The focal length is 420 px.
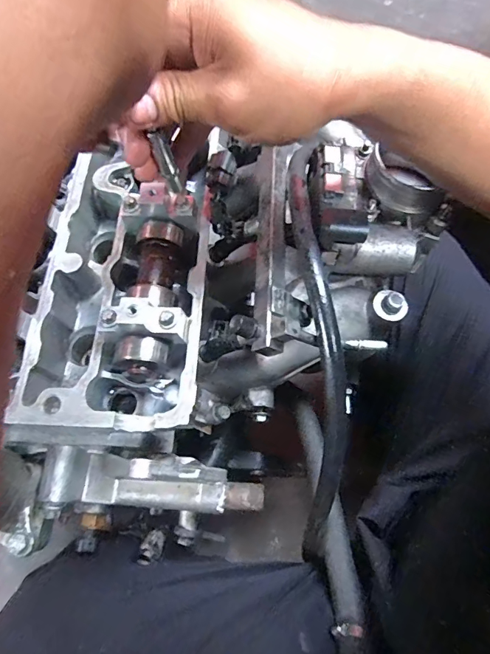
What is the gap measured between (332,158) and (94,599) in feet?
1.247

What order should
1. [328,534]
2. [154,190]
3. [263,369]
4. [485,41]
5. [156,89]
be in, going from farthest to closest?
1. [485,41]
2. [328,534]
3. [263,369]
4. [154,190]
5. [156,89]

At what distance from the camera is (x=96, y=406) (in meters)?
0.306

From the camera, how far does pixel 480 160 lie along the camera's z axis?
0.242 meters

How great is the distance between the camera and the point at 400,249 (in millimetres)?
316

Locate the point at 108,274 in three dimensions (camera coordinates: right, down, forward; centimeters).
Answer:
(-10.4, -4.0, 31.7)

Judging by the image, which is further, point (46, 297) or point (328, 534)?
point (328, 534)

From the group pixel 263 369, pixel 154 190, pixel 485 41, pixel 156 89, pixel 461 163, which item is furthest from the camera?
pixel 485 41

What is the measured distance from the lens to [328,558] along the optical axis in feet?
1.224

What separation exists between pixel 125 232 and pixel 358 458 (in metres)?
0.301

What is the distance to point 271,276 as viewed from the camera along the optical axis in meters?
0.291

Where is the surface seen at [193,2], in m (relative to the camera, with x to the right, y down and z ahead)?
(-0.023, -0.143, 0.184)

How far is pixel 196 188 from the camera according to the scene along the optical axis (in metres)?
0.376

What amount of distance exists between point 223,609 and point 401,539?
163 millimetres

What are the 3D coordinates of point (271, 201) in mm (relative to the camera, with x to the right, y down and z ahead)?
(20, -96, 316)

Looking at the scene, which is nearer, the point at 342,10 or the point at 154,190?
the point at 154,190

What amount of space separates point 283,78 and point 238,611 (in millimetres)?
377

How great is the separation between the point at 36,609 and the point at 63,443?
0.115m

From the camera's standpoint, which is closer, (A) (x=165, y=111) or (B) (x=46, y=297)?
(A) (x=165, y=111)

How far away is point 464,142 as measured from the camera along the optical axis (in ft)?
0.768

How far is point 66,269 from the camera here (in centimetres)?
32.2

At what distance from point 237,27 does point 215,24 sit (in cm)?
1.0

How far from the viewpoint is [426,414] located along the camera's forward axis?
0.416 meters
